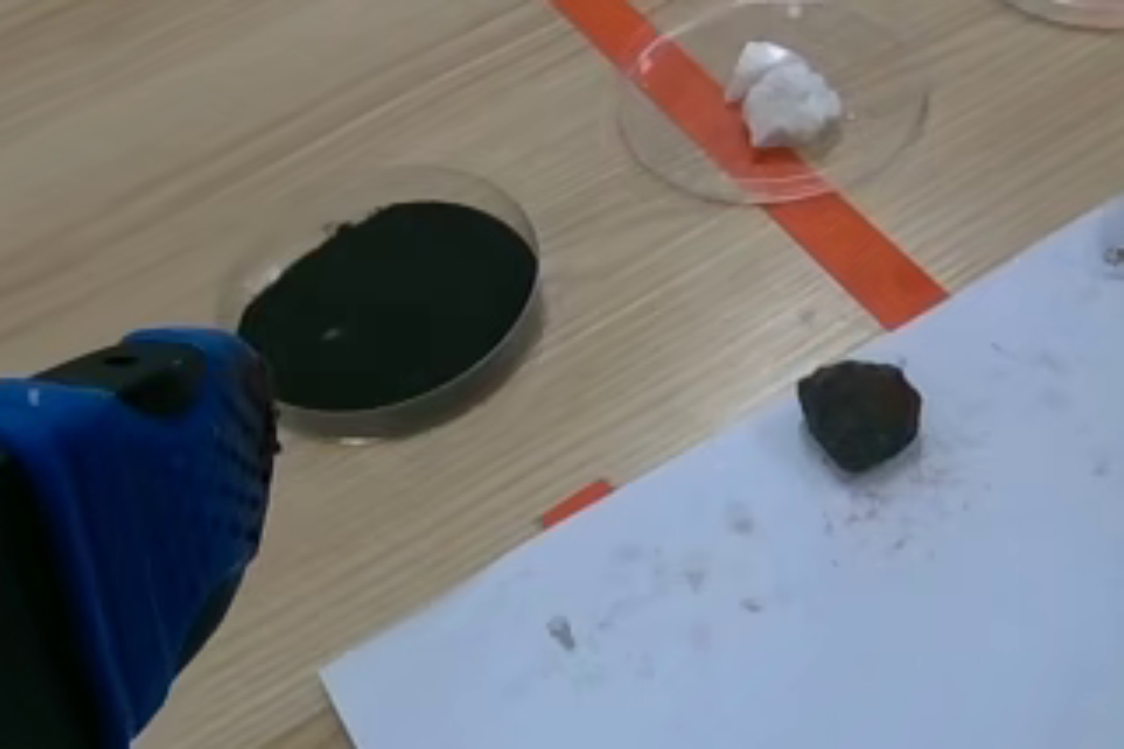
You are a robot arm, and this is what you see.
To get the rock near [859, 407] out of the picture by the shortest sideways route, do I slide it right or left? -> right
To retreat from the rock, should a gripper at the image's centre head right or left in the picture? -> left
